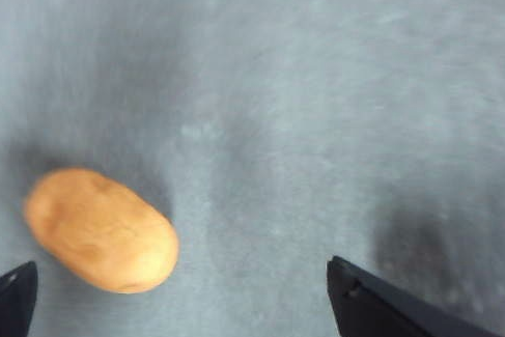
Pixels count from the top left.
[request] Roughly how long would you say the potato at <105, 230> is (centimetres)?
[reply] approx. 9.6 cm
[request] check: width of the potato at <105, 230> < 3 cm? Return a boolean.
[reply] false
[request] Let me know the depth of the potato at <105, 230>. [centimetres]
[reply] approx. 26.4 cm
